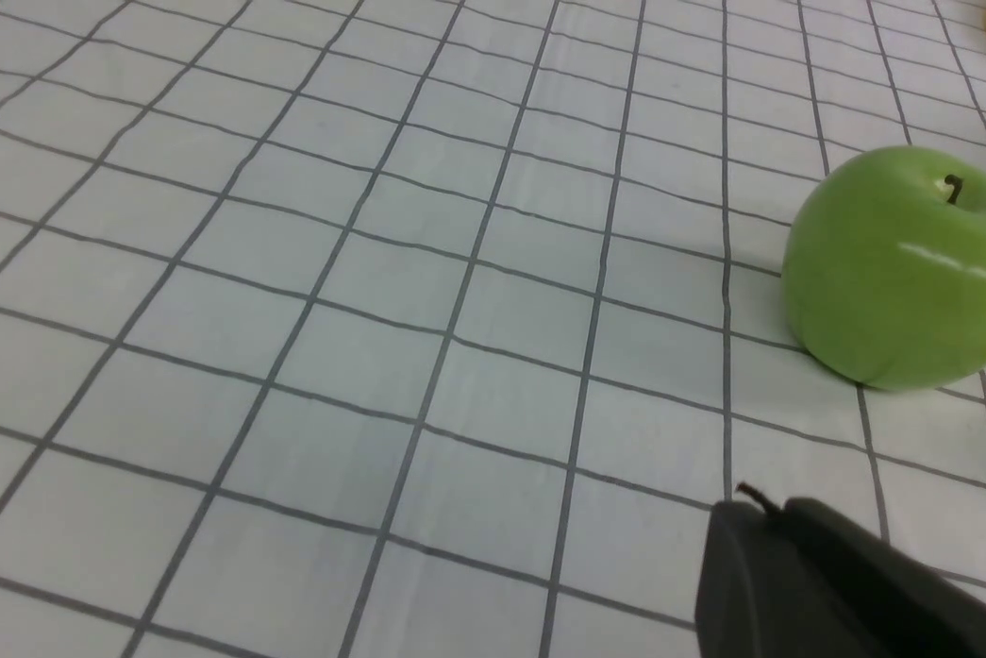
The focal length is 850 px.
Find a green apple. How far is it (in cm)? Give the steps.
Location: (910, 261)
Endpoints: (910, 146), (910, 388)
Size in the image = 388 - 146 = 242 px
Real size ~ 8.0 cm
Distance from the camera = focal length * real size / size in the image = 850 * 8.0 / 242 = 28.1 cm
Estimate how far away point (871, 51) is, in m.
0.502
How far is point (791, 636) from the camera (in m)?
0.086
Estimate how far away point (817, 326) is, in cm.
29.0
